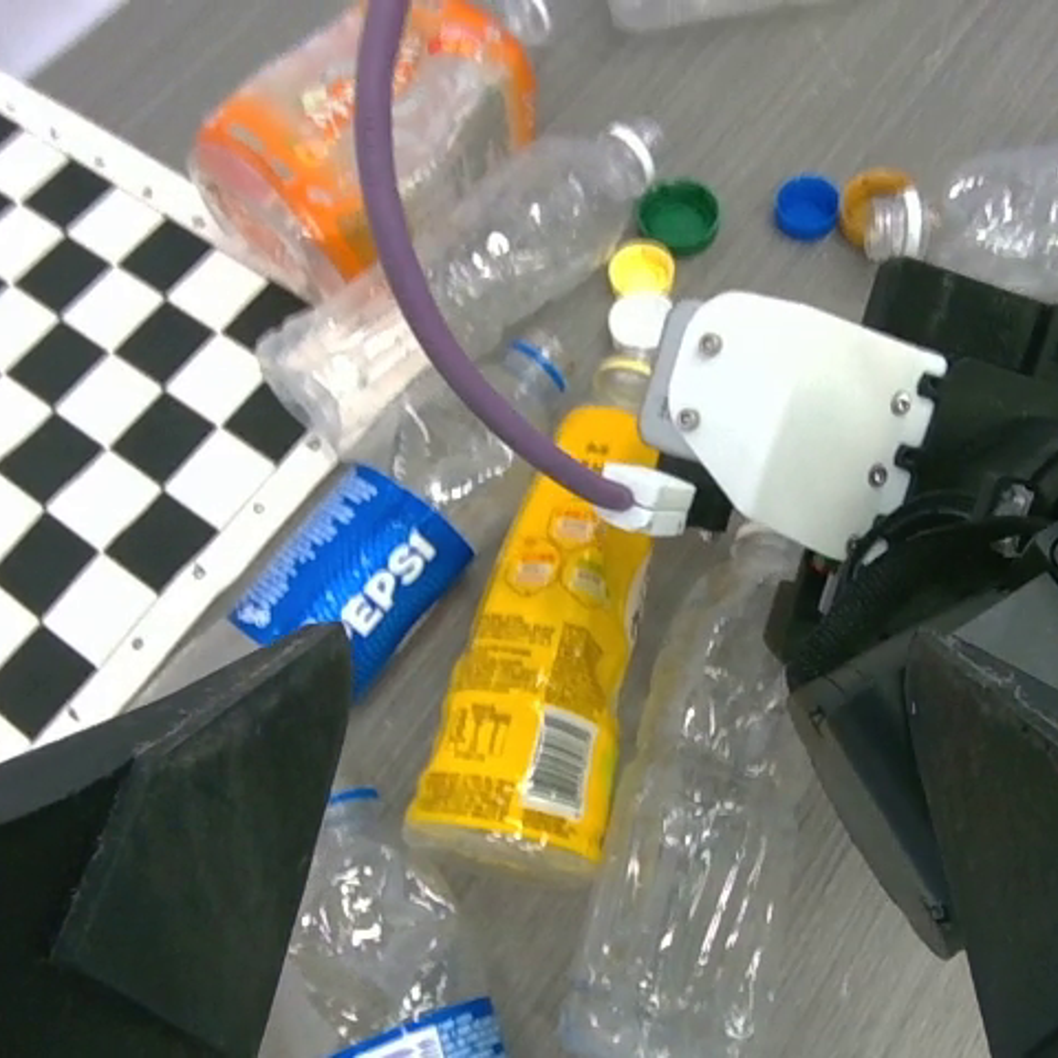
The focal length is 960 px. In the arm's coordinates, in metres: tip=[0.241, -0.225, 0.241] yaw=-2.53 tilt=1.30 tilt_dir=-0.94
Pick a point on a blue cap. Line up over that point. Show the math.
Blue cap: pixel (807, 199)
Spot straight below the gripper: (661, 809)
Gap right in the picture ≈ 0.072 m
Gap up in the picture ≈ 0.294 m
Picture right, in the arm's axes = (cos(yaw), sin(yaw)) = (cos(-2.53), sin(-2.53)) = (-0.819, -0.574)
Picture up, in the arm's axes = (-sin(yaw), cos(yaw)) = (0.574, -0.819)
Move = gap right · picture right + gap up · picture up = 0.072 · (-0.819, -0.574) + 0.294 · (0.574, -0.819) = (0.110, -0.282) m
Goal = tip + move = (0.241, -0.225) + (0.110, -0.282) = (0.351, -0.507) m
Distance to move = √(0.110² + (-0.282)²) = 0.303 m
Lined up before the move (within 0.02 m)? 0.303 ≥ 0.02, so no
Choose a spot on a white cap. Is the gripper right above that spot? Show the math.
White cap: pixel (638, 314)
Spot straight below the gripper: (661, 809)
Gap right in the picture ≈ -0.010 m
Gap up in the picture ≈ 0.222 m
Picture right, in the arm's axes = (cos(yaw), sin(yaw)) = (cos(-2.53), sin(-2.53)) = (-0.819, -0.574)
Picture up, in the arm's axes = (-sin(yaw), cos(yaw)) = (0.574, -0.819)
Move = gap right · picture right + gap up · picture up = -0.010 · (-0.819, -0.574) + 0.222 · (0.574, -0.819) = (0.136, -0.176) m
Goal = tip + move = (0.241, -0.225) + (0.136, -0.176) = (0.377, -0.401) m
Distance to move = √(0.136² + (-0.176)²) = 0.222 m
Lined up (within 0.02 m)? 0.222 ≥ 0.02, so no
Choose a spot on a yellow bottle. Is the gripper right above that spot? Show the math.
Yellow bottle: pixel (514, 787)
Spot straight below the gripper: (661, 809)
Gap right in the picture ≈ -0.045 m
Gap up in the picture ≈ 0.004 m
Picture right, in the arm's axes = (cos(yaw), sin(yaw)) = (cos(-2.53), sin(-2.53)) = (-0.819, -0.574)
Picture up, in the arm's axes = (-sin(yaw), cos(yaw)) = (0.574, -0.819)
Move = gap right · picture right + gap up · picture up = -0.045 · (-0.819, -0.574) + 0.004 · (0.574, -0.819) = (0.039, 0.023) m
Goal = tip + move = (0.241, -0.225) + (0.039, 0.023) = (0.280, -0.202) m
Distance to move = √(0.039² + 0.023²) = 0.045 m
Lined up (within 0.02 m)? 0.045 ≥ 0.02, so no
